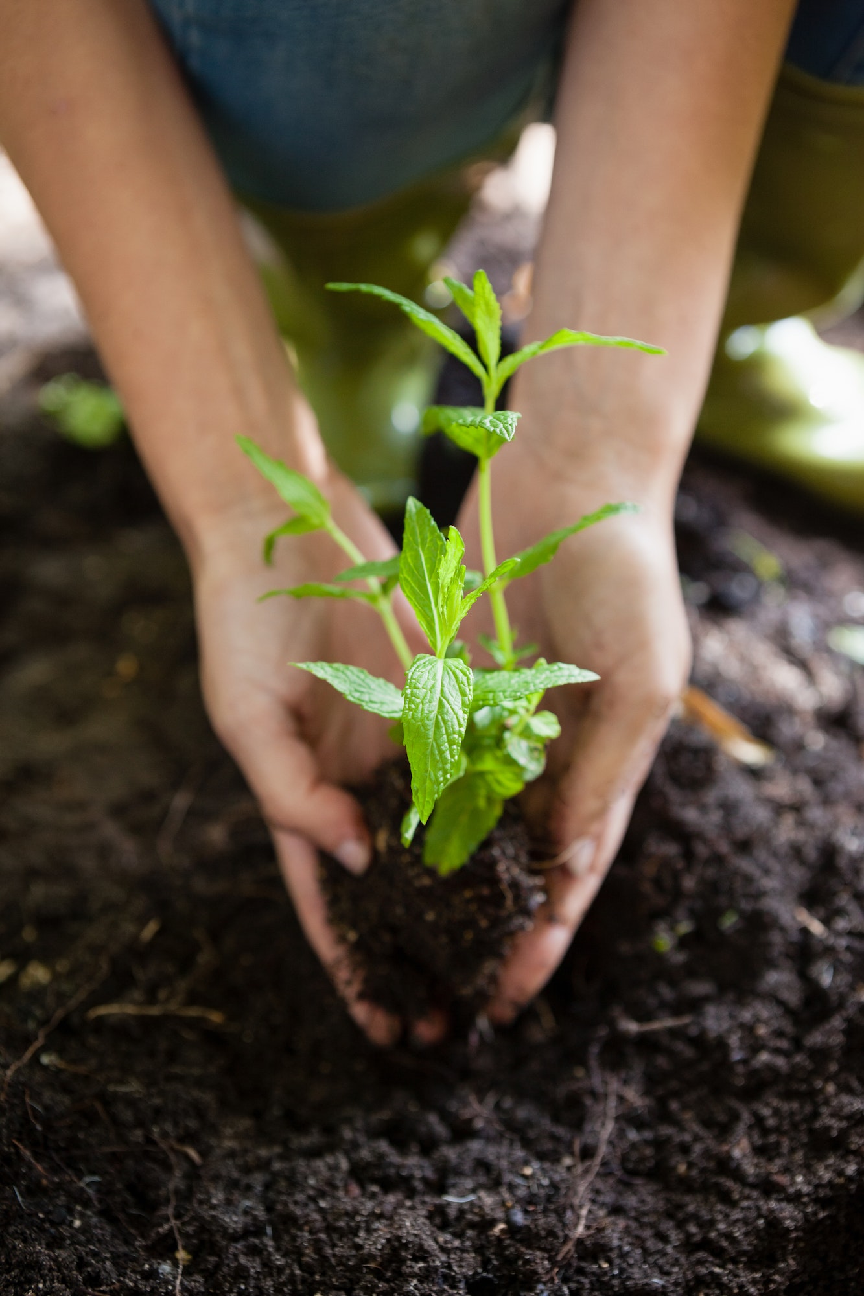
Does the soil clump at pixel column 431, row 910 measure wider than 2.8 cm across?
yes
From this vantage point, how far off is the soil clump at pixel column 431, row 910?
about 35.5 cm
